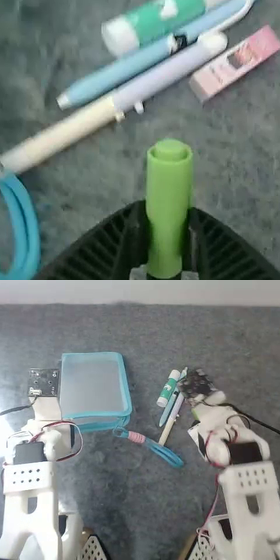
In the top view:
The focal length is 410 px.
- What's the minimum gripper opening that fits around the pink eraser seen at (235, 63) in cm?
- 1.7 cm
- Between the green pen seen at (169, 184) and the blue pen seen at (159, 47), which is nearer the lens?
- the green pen
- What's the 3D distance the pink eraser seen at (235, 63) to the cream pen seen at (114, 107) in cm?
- 7.3 cm
